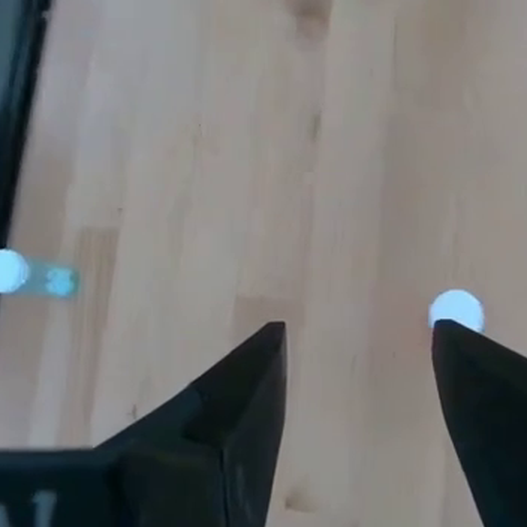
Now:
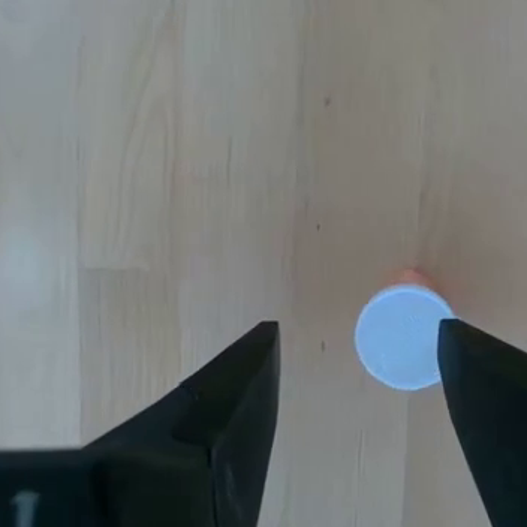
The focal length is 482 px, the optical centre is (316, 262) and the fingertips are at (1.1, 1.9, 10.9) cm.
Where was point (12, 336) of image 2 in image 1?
[182, 341]
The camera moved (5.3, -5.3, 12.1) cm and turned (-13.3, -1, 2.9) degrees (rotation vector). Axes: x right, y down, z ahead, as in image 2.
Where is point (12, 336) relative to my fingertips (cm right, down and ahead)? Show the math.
In image 1: (182, 341)
Lens distortion: small
Without the rotation = (182, 341) rotated by (13.3, 1, -2.9) degrees = (194, 235)
Shift in x = 194 - 12 = 182 px
Pixels from centre = 194 - 316 = -122 px
Depth = (focal length * move right - pixels from centre * move ahead) / shift = (482 * 5.3 - (-122) * 12.1) / 182 = (2554.6 - (-1476.2)) / 182 = 4030.8 / 182 = 22.1 cm
Right of the camera: about -14.1 cm
Down from the camera: about 3.4 cm
Offset = (right, down, depth) - fingertips = (-14.1, 3.4, 22.1) - (1.1, 1.9, 10.9) = (-15.2, 1.5, 11.2) cm
Between the fingers? no
